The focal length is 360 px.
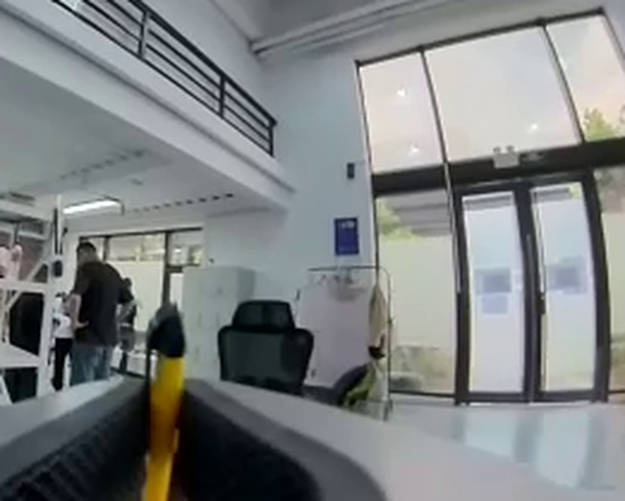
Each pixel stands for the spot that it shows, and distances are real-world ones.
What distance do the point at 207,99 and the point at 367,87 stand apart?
2.292 metres

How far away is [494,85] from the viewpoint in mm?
4164

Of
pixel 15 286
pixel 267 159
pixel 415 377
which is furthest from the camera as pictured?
pixel 415 377

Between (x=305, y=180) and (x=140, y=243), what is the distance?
2.881 metres

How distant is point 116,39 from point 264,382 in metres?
2.731

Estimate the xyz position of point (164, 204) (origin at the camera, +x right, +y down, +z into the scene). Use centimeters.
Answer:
(-212.2, -64.3, 493.9)

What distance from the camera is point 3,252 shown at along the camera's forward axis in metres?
1.499

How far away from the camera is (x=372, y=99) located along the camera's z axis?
462.2 cm

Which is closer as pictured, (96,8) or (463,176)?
(96,8)

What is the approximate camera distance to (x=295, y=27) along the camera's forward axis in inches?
183.34

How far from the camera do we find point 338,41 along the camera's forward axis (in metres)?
4.528

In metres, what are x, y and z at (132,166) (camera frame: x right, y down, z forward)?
(-1.719, -0.813, 3.167)

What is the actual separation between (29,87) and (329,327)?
11.734ft

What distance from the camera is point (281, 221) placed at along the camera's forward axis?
4.471 meters

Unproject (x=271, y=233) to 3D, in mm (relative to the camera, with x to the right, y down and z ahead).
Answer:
(-485, -200, 4479)

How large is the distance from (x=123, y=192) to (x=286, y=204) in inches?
84.64

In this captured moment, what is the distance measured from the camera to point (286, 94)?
464.6cm

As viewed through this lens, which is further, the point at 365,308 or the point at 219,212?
the point at 219,212

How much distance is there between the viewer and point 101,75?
1819 millimetres

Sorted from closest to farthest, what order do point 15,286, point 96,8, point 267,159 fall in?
point 15,286 → point 96,8 → point 267,159

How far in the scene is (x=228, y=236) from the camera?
183.08 inches

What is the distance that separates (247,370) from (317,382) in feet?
7.884

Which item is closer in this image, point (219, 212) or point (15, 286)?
point (15, 286)
